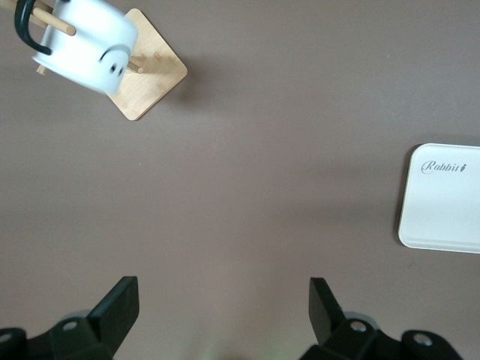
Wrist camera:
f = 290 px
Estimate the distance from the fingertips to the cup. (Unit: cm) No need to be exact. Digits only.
29

